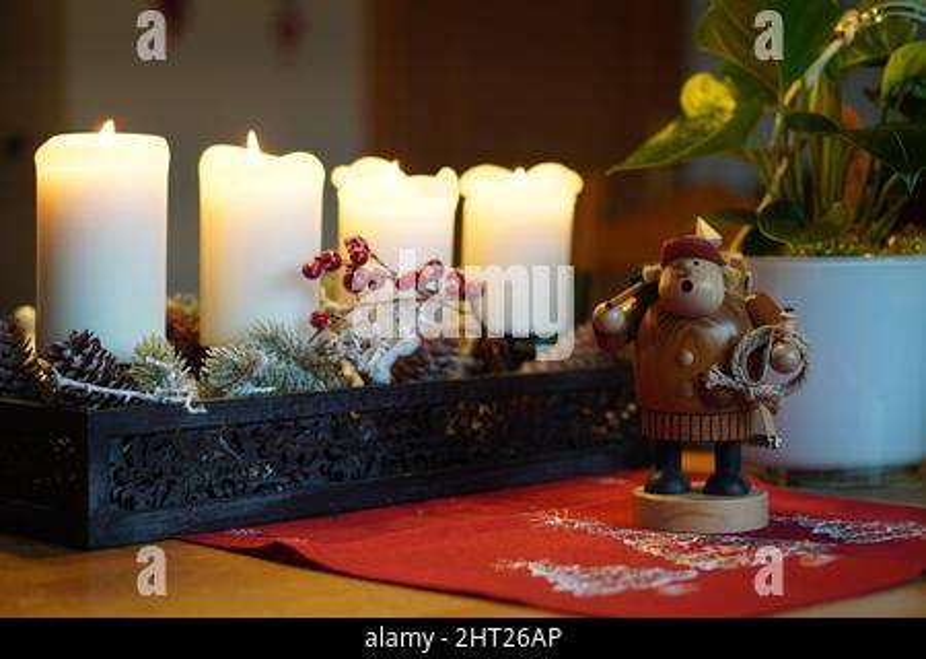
Prompt: From where this photo was taken, how far away is the pine sprig @ (270, 365)?
Response: 1.31 m

Prompt: Can you tell how far the surface at (124, 320) is from the camera?
Response: 1.30 m

Prompt: Is the pine cone @ (87, 371) in excess of 0.8 m from the lens? Yes or no?
Response: Yes

Prompt: Please tell me the depth of the figurine's red hat as seen from the camera.
Response: 1.27 m

Prompt: What's the depth to the wooden figurine?
Response: 1.27 m

Prompt: Judging from the image, how far is the pine cone @ (87, 371) from the pine sprig @ (270, 365)?
Response: 0.12 m

Prompt: Given the surface at (756, 77) and the surface at (741, 353), return the one closer to the camera.
Response: The surface at (741, 353)

Prompt: Depth of the white pillar candle @ (101, 237) from the viewer?
Response: 1.29 m

